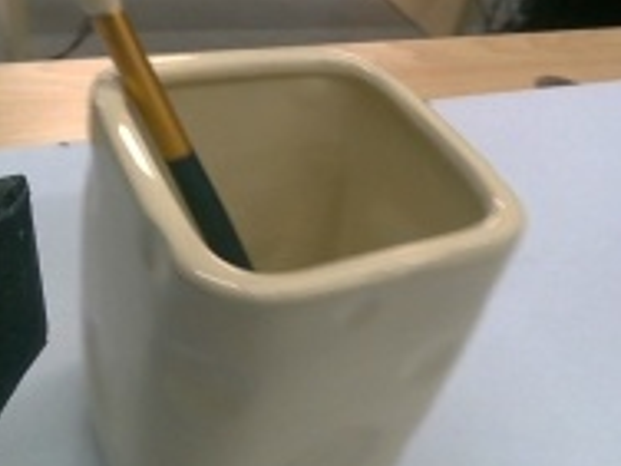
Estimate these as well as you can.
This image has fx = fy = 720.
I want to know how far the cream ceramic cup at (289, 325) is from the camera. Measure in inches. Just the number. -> 5.1
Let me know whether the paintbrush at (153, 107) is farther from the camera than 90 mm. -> Yes
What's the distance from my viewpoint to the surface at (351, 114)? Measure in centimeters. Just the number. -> 20.0
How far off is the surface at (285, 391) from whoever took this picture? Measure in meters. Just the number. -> 0.144
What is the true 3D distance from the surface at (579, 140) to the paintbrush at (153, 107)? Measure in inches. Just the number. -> 12.7
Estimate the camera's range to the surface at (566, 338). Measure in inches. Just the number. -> 11.5
